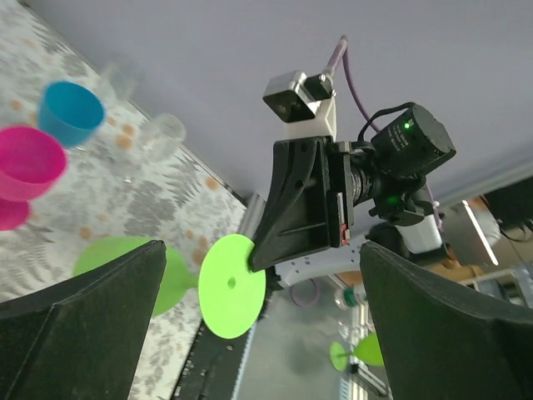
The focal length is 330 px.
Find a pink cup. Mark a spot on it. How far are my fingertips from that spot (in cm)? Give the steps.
Where the fingertips would meet: pixel (260, 244), depth ≈ 14.9 cm
Pink cup: pixel (34, 162), depth ≈ 45.1 cm
Ahead = object depth - fingertip depth = 45.1 - 14.9 = 30.2 cm
Right of the fingertips ≈ -32.6 cm
Down from the fingertips ≈ -7.7 cm
Straight-line distance = √(ahead² + right² + down²) = √(30.2² + (-32.6)² + (-7.7)²) = 45.1 cm
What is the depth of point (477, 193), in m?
0.797
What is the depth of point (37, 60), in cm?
65.0
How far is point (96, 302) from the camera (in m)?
0.089
